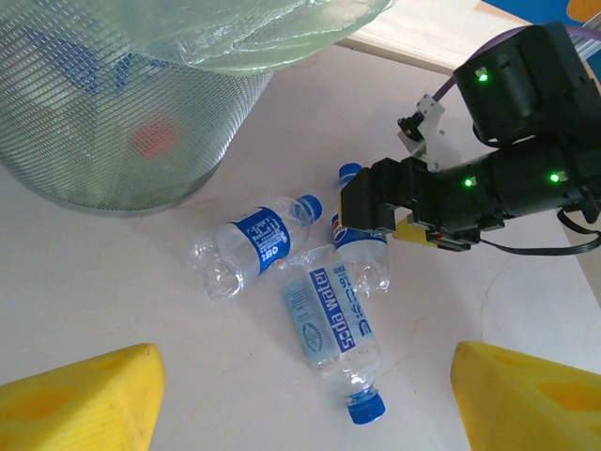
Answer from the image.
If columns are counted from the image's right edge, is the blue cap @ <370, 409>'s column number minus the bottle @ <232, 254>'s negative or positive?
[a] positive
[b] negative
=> b
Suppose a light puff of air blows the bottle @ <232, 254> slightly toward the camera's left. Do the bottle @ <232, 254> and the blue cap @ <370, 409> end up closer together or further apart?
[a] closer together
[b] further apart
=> b
